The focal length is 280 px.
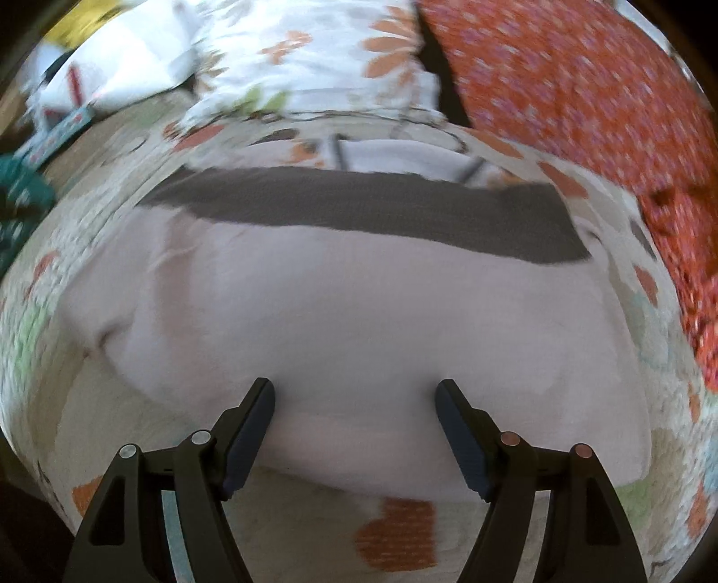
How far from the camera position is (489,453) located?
0.065m

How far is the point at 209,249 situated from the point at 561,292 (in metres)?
0.232

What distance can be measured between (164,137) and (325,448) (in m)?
0.529

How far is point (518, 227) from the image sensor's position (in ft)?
0.563

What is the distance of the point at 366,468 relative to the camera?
106 mm

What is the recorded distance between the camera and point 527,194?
0.179 metres

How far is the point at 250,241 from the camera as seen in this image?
0.161m

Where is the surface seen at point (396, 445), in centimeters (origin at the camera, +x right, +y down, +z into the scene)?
(1.9, 6.1, 11.2)

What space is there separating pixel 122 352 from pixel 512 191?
0.311 metres

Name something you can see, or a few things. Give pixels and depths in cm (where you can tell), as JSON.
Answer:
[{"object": "orange fabric", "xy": [584, 98]}, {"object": "garment", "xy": [349, 314], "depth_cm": 13.7}, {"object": "pillow", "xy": [313, 54]}]

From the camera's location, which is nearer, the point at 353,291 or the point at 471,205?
the point at 353,291

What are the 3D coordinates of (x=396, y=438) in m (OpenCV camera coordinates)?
(0.019, 0.058, 0.113)

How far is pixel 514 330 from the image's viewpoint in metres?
0.132

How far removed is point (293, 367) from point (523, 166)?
1.184ft

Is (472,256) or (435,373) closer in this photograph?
(435,373)

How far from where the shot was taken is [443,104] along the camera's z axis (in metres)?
0.349

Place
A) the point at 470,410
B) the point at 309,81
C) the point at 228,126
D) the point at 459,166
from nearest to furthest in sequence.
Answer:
the point at 470,410 < the point at 459,166 < the point at 309,81 < the point at 228,126

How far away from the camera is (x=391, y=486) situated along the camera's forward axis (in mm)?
102
